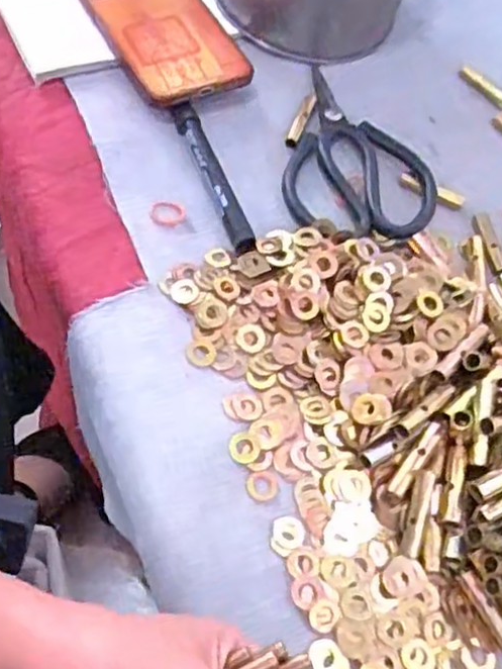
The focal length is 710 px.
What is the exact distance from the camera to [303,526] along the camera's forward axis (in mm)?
362

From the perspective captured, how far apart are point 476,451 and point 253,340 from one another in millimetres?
130

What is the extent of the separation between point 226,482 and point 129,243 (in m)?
0.152

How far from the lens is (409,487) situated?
362 mm

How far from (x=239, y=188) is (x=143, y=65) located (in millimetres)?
99

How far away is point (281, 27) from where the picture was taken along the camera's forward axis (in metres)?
0.501

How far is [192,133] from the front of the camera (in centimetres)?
45.9

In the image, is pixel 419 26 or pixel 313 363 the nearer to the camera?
pixel 313 363

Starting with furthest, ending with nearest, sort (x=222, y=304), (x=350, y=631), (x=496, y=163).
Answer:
(x=496, y=163) > (x=222, y=304) > (x=350, y=631)

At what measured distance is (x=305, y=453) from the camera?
1.227 feet

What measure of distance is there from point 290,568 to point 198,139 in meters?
0.268

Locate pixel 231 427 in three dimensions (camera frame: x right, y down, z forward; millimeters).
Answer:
(-11, 50, 376)

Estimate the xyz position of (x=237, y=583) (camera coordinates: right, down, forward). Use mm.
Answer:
(-7, 122, 344)

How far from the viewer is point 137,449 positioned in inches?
14.57

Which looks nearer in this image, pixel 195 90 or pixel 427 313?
pixel 427 313

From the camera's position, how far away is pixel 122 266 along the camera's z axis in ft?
1.347

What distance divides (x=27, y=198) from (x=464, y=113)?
1.022 ft

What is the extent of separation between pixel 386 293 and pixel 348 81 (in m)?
0.185

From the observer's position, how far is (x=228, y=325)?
1.331 feet

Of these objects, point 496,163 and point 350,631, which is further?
point 496,163

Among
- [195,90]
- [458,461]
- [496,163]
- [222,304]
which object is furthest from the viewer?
[496,163]

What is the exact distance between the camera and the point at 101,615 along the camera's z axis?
0.879ft

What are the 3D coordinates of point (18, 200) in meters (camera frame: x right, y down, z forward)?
(-0.143, -0.082, 0.430)
